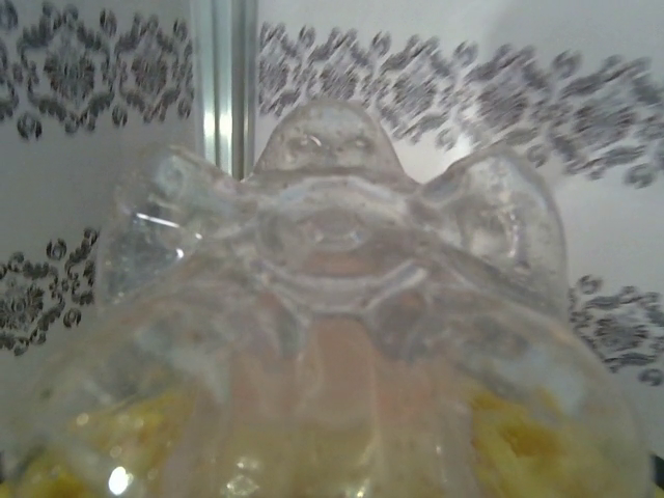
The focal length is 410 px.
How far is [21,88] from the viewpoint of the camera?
221mm

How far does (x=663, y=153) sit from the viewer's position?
0.240 metres

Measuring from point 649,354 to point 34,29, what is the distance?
435 millimetres

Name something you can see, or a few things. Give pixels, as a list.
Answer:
- clear bottle (332,311)

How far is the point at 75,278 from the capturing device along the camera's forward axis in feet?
0.933

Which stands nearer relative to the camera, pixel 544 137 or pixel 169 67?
pixel 544 137

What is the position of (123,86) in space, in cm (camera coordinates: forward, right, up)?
(27.3, -13.6, 11.2)

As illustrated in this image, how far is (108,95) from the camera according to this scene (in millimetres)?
266

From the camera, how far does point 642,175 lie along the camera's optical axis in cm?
24.8

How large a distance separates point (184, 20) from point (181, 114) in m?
0.067

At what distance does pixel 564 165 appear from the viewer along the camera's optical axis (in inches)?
10.44

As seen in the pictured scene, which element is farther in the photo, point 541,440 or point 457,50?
point 457,50

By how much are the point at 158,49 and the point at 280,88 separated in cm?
9.6

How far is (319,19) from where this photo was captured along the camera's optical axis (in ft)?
0.986

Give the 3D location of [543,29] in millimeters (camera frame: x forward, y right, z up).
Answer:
(244, 132, 134)

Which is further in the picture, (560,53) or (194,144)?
(194,144)

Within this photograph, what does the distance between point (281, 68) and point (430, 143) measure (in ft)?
0.442

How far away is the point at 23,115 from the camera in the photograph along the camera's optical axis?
226mm
